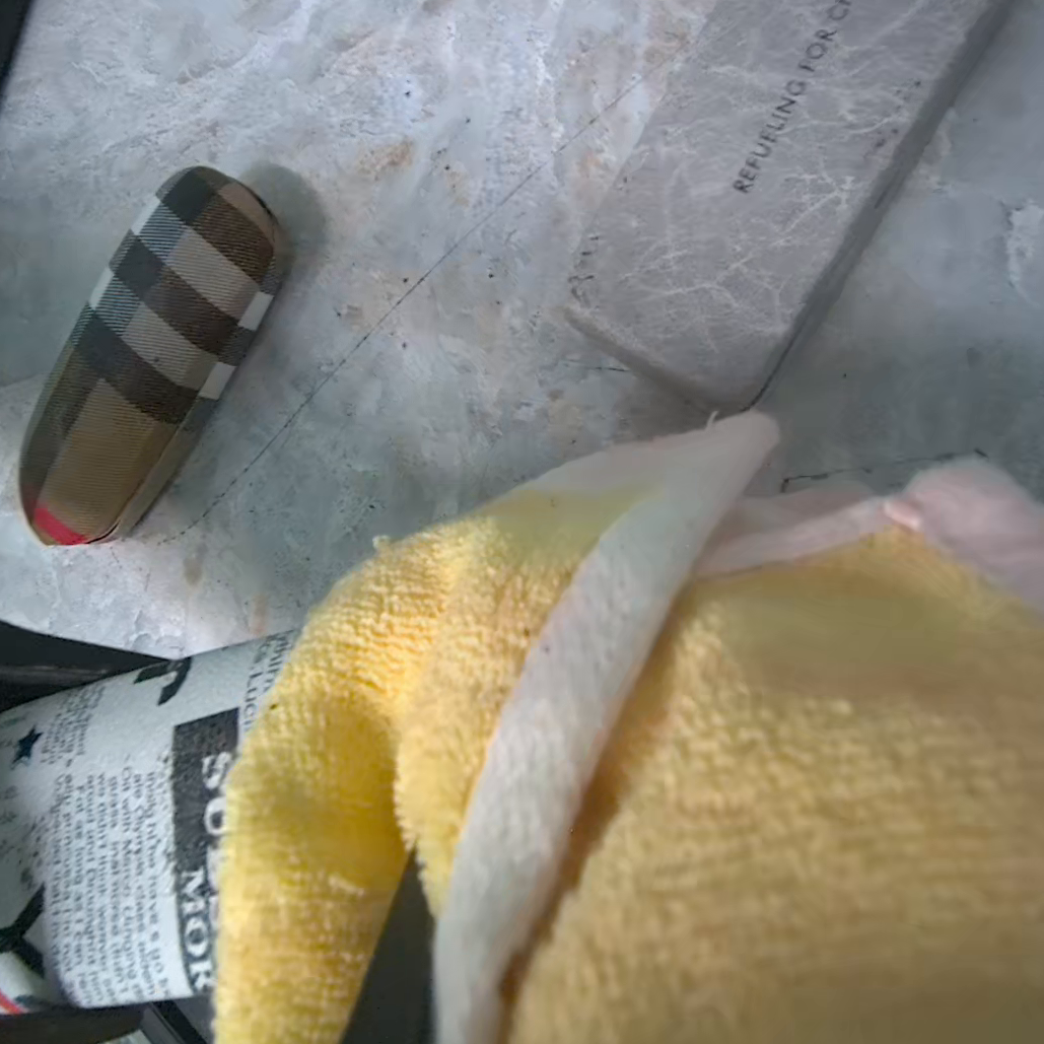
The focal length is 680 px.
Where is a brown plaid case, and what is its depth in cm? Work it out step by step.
Location: (161, 337)
Opposite edges: (42, 541), (247, 188)
Apparent size = sqrt((247 - 42)**2 + (541 - 188)**2) = 408 px
Physical size ~ 16.6 cm
Depth = focal length * physical size / apparent size = 680 * 16.6 / 408 = 27.7 cm
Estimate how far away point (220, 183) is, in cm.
27.5
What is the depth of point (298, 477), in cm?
28.3
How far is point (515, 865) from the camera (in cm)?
6.8
